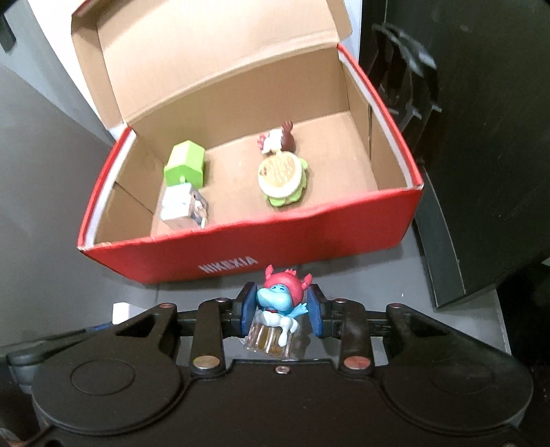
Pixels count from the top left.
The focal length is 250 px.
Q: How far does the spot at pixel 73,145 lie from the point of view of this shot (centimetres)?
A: 26
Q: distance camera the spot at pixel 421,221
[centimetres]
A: 23
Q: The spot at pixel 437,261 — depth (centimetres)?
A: 20
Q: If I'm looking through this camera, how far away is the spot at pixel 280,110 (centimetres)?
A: 32
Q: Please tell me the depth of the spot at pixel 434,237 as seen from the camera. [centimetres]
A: 22
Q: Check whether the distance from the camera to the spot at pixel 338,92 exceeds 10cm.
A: Yes
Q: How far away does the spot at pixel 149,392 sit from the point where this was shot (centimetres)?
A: 4
